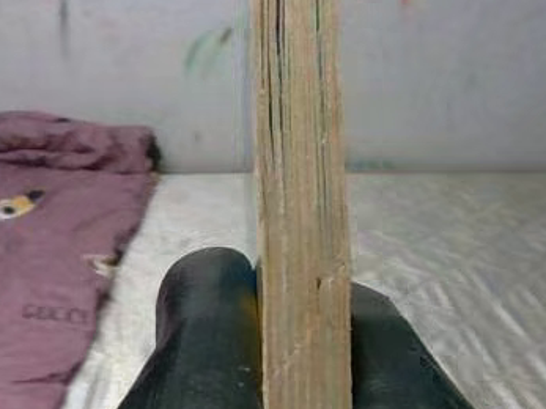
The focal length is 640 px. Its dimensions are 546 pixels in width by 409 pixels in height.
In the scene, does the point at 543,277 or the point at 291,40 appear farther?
the point at 543,277

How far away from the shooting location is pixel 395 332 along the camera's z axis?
0.074 metres

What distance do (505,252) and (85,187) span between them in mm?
787

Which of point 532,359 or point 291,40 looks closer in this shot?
point 291,40

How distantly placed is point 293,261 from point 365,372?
1.4cm

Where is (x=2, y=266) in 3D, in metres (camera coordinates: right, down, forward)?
(-0.418, 0.096, 0.959)

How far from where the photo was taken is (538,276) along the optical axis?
101.9cm

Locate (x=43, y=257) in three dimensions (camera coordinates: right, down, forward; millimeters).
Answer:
(-362, 83, 984)

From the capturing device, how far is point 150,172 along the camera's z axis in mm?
1355

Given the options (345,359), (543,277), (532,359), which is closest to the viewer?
(345,359)

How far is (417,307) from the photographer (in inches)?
35.77

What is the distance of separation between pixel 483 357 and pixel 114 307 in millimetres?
501

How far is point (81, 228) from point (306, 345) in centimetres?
107.4

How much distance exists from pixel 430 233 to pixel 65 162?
29.70 inches

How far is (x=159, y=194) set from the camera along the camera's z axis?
1.334m

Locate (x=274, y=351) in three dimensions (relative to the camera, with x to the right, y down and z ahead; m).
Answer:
(0.000, 0.015, 0.065)

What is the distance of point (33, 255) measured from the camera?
990 mm

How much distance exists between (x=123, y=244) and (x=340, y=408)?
1.047 metres

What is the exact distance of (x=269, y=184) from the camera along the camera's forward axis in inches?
2.78

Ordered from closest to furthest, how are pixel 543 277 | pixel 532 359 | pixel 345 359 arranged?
pixel 345 359 → pixel 532 359 → pixel 543 277

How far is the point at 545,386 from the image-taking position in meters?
0.753

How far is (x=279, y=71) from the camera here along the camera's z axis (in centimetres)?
7.4

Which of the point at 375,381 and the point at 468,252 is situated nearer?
the point at 375,381
